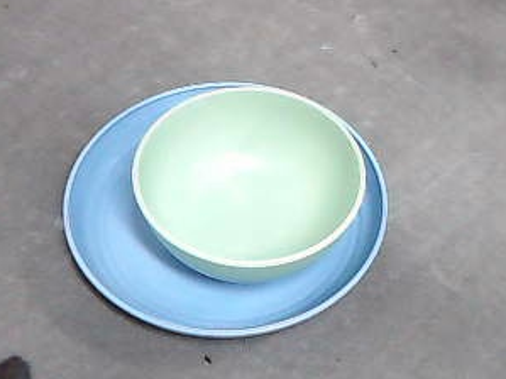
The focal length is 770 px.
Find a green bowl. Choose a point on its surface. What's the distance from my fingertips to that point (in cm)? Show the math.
Where the fingertips would meet: at (325, 374), depth ≈ 12.3 cm
Green bowl: at (247, 173), depth ≈ 51.8 cm
Ahead = object depth - fingertip depth = 51.8 - 12.3 = 39.5 cm
Right of the fingertips ≈ -4.9 cm
Down from the fingertips ≈ -4.1 cm
Distance = √(ahead² + right² + down²) = √(39.5² + (-4.9)² + (-4.1)²) = 40.0 cm
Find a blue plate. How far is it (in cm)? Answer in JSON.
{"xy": [121, 256], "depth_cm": 47.0}
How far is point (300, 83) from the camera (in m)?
0.59
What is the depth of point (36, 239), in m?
0.48
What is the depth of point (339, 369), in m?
0.44
